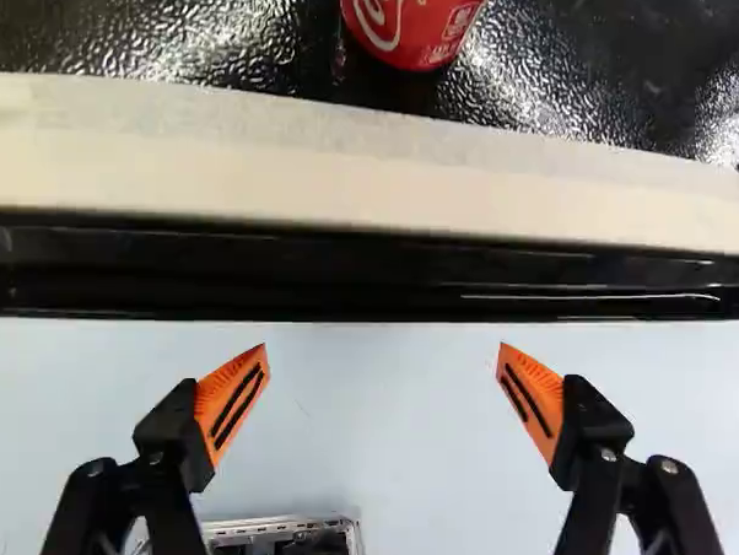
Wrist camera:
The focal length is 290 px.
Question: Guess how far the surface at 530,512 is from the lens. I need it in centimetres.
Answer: Maybe 93.2cm.

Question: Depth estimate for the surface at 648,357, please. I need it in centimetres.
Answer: I'd say 101.8cm.

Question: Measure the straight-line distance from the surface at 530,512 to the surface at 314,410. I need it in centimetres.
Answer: About 82.0cm, straight-line.

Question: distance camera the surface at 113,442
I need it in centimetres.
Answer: I'd estimate 78.2cm.

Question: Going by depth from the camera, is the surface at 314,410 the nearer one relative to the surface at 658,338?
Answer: Yep.

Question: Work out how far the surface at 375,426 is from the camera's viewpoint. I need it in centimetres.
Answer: It's about 88.7cm away.

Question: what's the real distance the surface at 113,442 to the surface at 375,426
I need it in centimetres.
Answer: Somewhere around 71.3cm.

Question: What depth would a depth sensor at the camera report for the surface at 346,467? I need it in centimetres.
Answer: The depth is 86.3cm.

